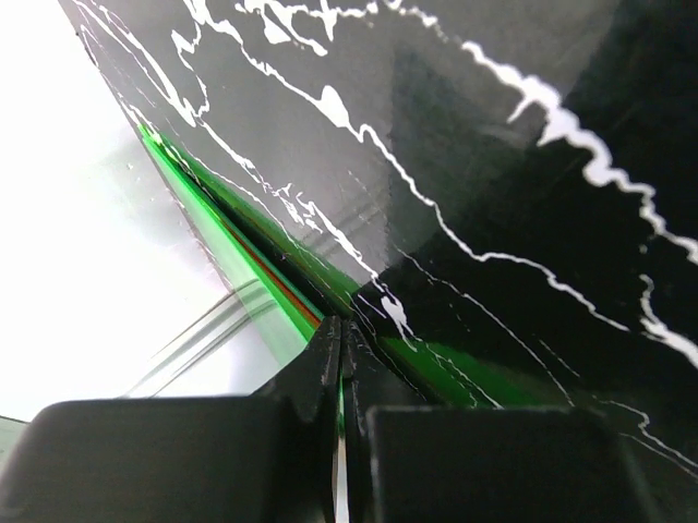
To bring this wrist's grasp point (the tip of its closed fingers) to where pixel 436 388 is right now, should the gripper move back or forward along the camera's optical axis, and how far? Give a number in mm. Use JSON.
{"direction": "back", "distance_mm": 24}

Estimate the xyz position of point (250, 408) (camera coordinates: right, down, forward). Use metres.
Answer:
(-0.008, 0.011, 0.033)

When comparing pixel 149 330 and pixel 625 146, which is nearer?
pixel 625 146

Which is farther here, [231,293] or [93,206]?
[231,293]

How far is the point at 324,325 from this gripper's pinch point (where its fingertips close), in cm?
2.3

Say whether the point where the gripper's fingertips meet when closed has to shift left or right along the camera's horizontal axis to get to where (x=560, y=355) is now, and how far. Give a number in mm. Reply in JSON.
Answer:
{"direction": "right", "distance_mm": 35}

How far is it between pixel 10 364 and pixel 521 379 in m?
0.365

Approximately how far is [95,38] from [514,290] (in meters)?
0.196

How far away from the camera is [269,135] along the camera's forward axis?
9.7 centimetres

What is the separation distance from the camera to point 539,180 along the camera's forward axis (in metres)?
0.047

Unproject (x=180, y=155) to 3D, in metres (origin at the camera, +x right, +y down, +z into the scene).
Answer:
(-0.077, -0.050, 0.192)

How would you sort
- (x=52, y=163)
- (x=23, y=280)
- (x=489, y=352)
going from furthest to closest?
(x=23, y=280) > (x=52, y=163) > (x=489, y=352)

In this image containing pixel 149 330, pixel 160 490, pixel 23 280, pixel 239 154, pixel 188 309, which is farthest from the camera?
pixel 188 309

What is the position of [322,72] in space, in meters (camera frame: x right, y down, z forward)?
(-0.004, -0.030, 0.065)

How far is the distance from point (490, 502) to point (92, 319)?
1.258 feet

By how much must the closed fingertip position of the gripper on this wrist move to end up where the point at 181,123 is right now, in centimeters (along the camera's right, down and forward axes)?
(-6.0, -7.1, 0.5)

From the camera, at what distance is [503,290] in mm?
66

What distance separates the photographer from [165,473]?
0.030m

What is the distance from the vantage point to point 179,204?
30.8 cm

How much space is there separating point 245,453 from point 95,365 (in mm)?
430

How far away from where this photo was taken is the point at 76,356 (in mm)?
360

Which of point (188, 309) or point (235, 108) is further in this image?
point (188, 309)

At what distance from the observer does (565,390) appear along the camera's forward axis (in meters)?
0.071

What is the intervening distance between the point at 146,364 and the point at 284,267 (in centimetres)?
34.1

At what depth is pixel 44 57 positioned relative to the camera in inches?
7.62

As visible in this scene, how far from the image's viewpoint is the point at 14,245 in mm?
247

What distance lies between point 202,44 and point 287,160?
0.031 meters
